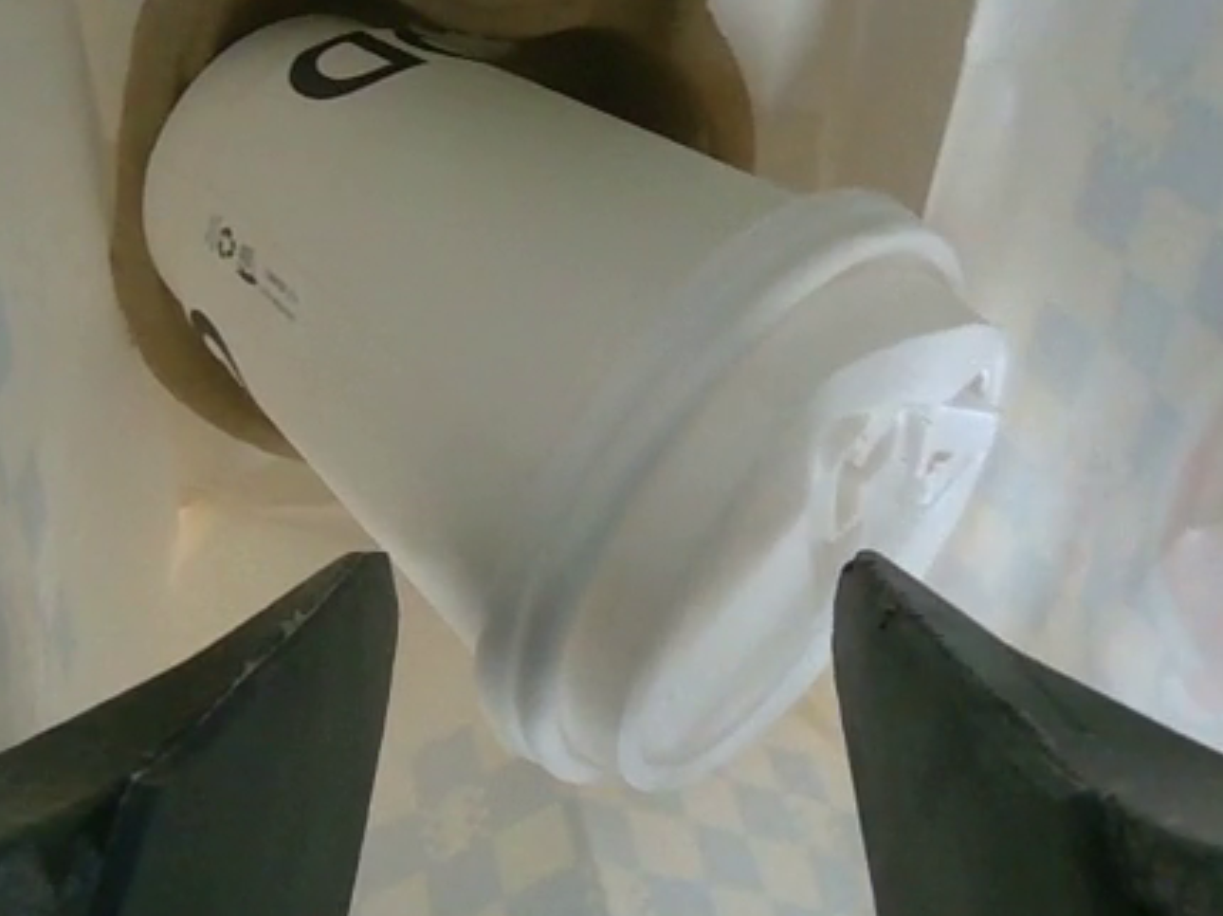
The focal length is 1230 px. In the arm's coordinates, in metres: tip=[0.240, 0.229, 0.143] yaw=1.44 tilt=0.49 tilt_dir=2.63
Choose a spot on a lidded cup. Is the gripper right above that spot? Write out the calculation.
Lidded cup: pixel (504, 317)
Going straight down, the gripper lands at: (602, 551)
Offset right in the image ≈ -0.008 m
Offset up in the image ≈ 0.022 m
Image right, in the arm's axes = (cos(yaw), sin(yaw)) = (cos(1.44), sin(1.44)) = (0.130, 0.991)
Image up, in the arm's axes = (-sin(yaw), cos(yaw)) = (-0.991, 0.130)
Move = offset right · image right + offset up · image up = -0.008 · (0.130, 0.991) + 0.022 · (-0.991, 0.130) = (-0.023, -0.005) m
New position = tip + move = (0.240, 0.229) + (-0.023, -0.005) = (0.217, 0.224) m
Distance to move = √((-0.023)² + (-0.005)²) = 0.024 m
Lined up (within 0.02 m)? 0.024 ≥ 0.02, so no
